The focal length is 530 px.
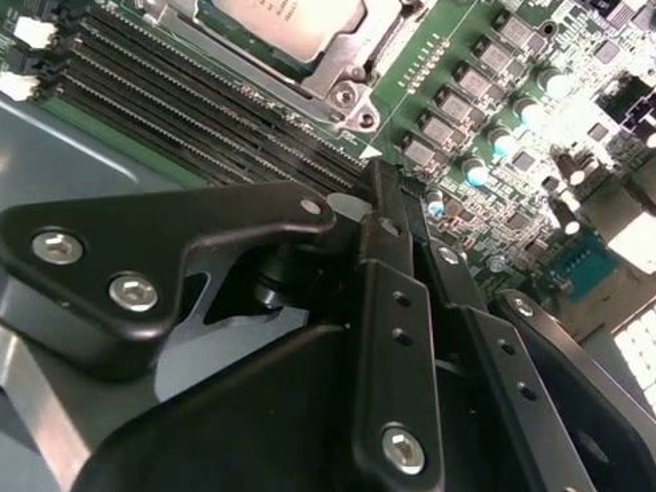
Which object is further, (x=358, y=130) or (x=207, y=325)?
(x=358, y=130)

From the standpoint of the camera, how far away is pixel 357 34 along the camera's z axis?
16.7 cm

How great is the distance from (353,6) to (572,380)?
0.409ft

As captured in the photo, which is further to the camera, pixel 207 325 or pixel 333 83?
pixel 333 83

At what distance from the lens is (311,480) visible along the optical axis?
64mm

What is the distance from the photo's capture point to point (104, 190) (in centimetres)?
19.1

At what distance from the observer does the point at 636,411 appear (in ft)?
0.31

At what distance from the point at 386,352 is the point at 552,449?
2.6 cm

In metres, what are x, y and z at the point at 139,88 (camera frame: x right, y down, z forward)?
(-0.067, -0.056, 0.188)

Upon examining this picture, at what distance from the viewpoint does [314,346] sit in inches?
3.33

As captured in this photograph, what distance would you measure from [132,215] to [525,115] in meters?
0.14

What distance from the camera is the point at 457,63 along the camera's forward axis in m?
0.18

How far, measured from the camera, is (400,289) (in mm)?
96

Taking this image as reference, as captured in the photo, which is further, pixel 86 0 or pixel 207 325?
pixel 86 0

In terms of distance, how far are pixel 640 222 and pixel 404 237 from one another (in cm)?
10.5

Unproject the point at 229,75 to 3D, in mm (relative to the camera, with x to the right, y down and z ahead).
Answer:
(-35, -60, 184)

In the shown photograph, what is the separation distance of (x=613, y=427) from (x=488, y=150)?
4.88 inches

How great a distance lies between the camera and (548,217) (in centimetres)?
20.9

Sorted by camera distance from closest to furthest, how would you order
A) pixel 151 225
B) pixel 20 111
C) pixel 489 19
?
pixel 151 225, pixel 489 19, pixel 20 111

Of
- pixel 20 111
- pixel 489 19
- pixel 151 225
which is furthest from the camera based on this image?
pixel 20 111

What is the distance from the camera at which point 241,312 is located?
0.350 ft

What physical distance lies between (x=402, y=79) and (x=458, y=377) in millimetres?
122

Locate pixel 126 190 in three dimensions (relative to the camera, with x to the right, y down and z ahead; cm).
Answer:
(-7.4, -2.0, 19.5)
